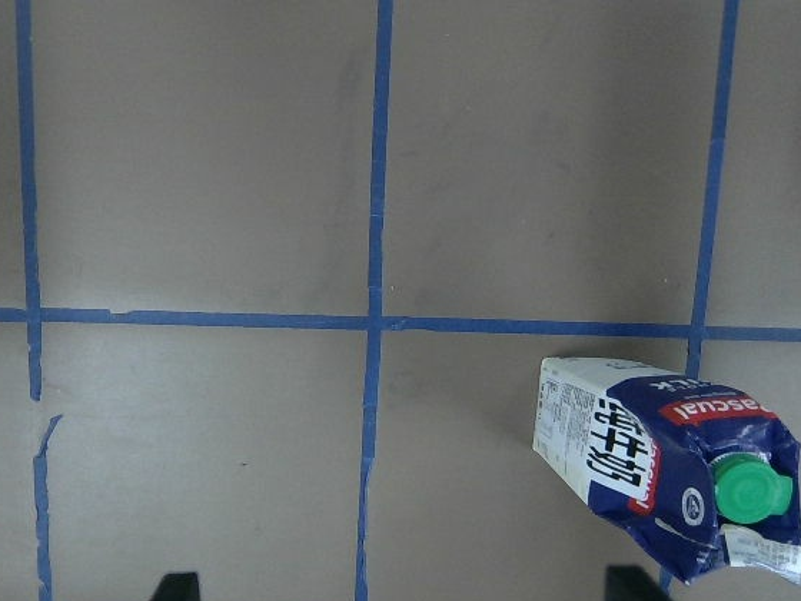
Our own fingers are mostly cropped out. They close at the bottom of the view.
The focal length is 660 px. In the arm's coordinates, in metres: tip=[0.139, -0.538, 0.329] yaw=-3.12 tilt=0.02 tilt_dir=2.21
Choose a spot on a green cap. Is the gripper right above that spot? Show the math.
Green cap: at (751, 492)
Spot straight below the gripper: (363, 374)
Error right in the picture ≈ 0.176 m
Error up in the picture ≈ -0.029 m
Picture right, in the arm's axes = (cos(yaw), sin(yaw)) = (cos(-3.12), sin(-3.12)) = (-1.000, -0.022)
Picture up, in the arm's axes = (-sin(yaw), cos(yaw)) = (0.022, -1.000)
Move = error right × picture right + error up × picture up = 0.176 × (-1.000, -0.022) + (-0.029) × (0.022, -1.000) = (-0.177, 0.025) m
Target = tip + move = (0.139, -0.538) + (-0.177, 0.025) = (-0.038, -0.513) m
Distance to move = √((-0.177)² + 0.025²) = 0.179 m
Lined up (within 0.02 m)? 0.179 ≥ 0.02, so no
